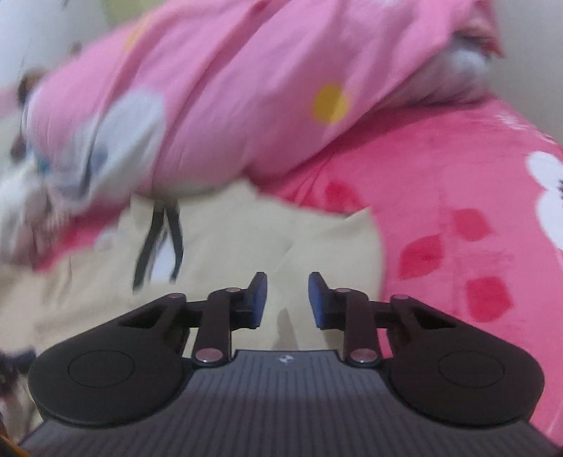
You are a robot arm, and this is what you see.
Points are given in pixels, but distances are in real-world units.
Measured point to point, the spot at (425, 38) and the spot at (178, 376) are 451 millimetres apart.
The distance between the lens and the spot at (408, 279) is 197 millimetres.
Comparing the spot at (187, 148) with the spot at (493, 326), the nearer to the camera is the spot at (493, 326).
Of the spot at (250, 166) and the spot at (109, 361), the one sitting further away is the spot at (250, 166).
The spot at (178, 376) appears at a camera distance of 46 millimetres.
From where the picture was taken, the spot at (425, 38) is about 284 millimetres away.
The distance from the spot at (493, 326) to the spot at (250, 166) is 292 millimetres.
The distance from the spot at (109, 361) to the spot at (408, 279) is 210 millimetres.
